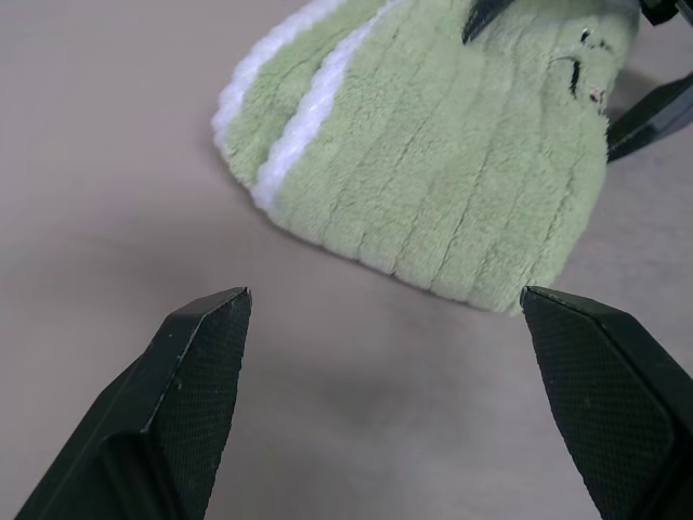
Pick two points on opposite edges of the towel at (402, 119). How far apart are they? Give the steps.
Real span: about 13.8 cm
Edges: (231, 81), (605, 164)
Apparent span = sqrt((605 - 231)^2 + (164 - 81)^2) = 383 px
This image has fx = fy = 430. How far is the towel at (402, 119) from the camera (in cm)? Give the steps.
Depth = focal length * real span / apparent span = 430 * 13.8 / 383 = 15.5 cm
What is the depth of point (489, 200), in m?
0.139
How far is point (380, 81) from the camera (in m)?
0.150
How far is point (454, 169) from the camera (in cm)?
14.3
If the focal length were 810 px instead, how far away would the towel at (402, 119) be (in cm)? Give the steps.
Depth = focal length * real span / apparent span = 810 * 13.8 / 383 = 29.2 cm
